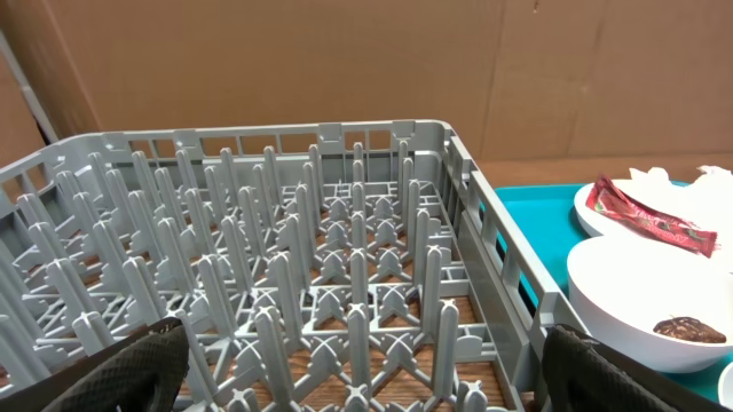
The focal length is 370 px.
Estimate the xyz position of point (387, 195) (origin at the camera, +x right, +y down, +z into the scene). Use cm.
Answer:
(2.6, -1.5, 46.8)

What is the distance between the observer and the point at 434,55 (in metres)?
0.54

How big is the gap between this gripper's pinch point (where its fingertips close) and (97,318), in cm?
19.2

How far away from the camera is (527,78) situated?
1.815 feet

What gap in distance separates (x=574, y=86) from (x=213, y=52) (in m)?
0.54

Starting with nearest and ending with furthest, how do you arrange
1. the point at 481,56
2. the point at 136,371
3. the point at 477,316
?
the point at 136,371
the point at 477,316
the point at 481,56

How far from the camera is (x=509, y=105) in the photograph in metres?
0.57

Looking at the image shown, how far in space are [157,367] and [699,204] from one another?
0.55 meters

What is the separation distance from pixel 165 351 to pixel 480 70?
1.841 feet

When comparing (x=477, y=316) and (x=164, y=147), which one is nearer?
(x=477, y=316)

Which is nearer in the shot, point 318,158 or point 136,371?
point 136,371

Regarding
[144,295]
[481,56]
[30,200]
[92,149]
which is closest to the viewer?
[144,295]

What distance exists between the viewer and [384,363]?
257 mm

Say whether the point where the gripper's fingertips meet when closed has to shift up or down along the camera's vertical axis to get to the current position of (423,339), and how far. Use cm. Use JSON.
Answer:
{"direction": "down", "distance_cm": 6.7}

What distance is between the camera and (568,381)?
0.278 feet

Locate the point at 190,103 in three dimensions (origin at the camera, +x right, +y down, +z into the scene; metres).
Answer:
(-0.283, -0.166, 0.593)

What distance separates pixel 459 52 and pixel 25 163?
1.789 feet

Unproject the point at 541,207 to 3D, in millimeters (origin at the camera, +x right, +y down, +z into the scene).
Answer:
(223, 1, 476)

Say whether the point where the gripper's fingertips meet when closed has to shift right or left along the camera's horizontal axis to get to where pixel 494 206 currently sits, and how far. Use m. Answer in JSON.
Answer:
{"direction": "right", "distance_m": 0.097}

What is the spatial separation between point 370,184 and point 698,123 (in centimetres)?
54.7

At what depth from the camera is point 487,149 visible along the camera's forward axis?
61.3cm

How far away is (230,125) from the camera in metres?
0.61

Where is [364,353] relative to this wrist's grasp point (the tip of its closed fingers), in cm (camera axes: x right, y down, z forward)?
(-0.1, 5.5, 13.0)

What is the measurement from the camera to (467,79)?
555 millimetres

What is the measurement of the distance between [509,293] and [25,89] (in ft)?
2.55

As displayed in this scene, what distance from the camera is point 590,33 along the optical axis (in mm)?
521

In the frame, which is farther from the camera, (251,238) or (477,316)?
(251,238)
